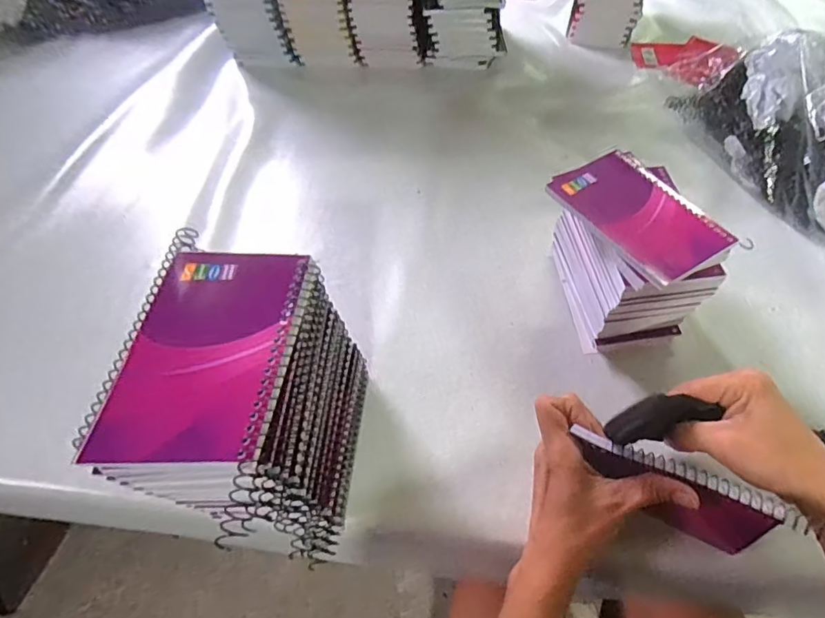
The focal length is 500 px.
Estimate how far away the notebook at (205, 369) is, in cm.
26.6
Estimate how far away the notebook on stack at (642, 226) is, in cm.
39.2
